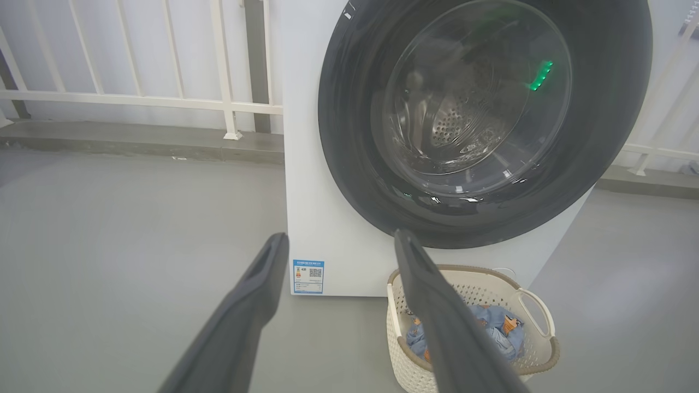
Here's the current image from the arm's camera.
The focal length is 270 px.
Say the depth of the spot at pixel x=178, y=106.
approx. 127.0 centimeters
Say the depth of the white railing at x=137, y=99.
approx. 121.9 centimeters
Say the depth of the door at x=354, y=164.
approx. 43.8 centimeters
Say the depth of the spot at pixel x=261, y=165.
approx. 129.9 centimeters
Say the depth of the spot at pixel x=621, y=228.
approx. 110.0 centimeters
